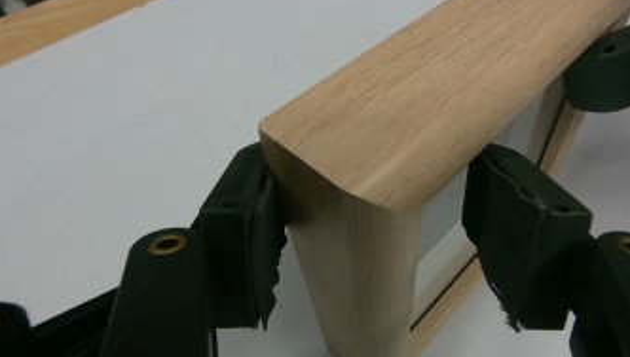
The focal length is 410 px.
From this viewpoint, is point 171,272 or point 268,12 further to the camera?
point 268,12

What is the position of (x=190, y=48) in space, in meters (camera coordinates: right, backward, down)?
(-0.083, -0.277, -0.087)

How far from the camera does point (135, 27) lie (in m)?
0.292

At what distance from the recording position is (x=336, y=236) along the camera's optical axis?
82 millimetres

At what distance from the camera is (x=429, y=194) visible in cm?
7.3

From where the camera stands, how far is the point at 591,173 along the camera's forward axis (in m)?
0.209

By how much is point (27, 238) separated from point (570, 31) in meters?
0.232

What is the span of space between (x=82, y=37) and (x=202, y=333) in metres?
0.300

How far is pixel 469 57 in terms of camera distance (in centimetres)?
8.2

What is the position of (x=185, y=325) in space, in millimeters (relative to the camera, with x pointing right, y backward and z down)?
(-17, -55, 19)

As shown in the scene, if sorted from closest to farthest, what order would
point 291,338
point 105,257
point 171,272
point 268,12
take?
point 171,272 < point 291,338 < point 105,257 < point 268,12

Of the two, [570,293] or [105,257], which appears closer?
[570,293]

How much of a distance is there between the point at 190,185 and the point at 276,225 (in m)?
0.136

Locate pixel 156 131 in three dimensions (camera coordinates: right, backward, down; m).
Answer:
(-0.089, -0.236, -0.026)

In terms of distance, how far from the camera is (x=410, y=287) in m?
0.093

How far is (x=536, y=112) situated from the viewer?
11.1 cm

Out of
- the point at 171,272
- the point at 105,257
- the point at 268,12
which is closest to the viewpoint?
the point at 171,272

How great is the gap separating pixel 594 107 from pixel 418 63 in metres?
0.059

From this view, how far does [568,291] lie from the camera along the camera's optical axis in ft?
0.209

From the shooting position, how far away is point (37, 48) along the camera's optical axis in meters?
0.313

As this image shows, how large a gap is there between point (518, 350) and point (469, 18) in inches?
5.38

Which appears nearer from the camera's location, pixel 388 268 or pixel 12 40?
pixel 388 268

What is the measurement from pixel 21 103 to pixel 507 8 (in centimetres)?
27.4
